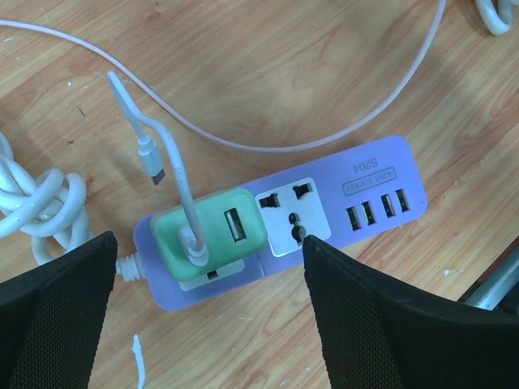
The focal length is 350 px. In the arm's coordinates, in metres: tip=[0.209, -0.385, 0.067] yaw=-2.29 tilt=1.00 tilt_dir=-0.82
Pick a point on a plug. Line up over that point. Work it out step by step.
Plug: at (233, 226)
Spot straight below the gripper: (208, 241)
Gap right in the picture ≈ 0.007 m
Gap up in the picture ≈ 0.006 m
Picture right, in the arm's axes = (cos(yaw), sin(yaw)) = (cos(-2.29), sin(-2.29)) = (-0.659, -0.752)
Picture up, in the arm's axes = (-sin(yaw), cos(yaw)) = (0.752, -0.659)
Move = gap right · picture right + gap up · picture up = 0.007 · (-0.659, -0.752) + 0.006 · (0.752, -0.659) = (0.000, -0.009) m
New position = tip + move = (0.209, -0.385) + (0.000, -0.009) = (0.209, -0.394) m
Length of the move = √(0.000² + (-0.009)²) = 0.009 m
Lined up before moving (within 0.02 m)? 0.009 < 0.02, so yes
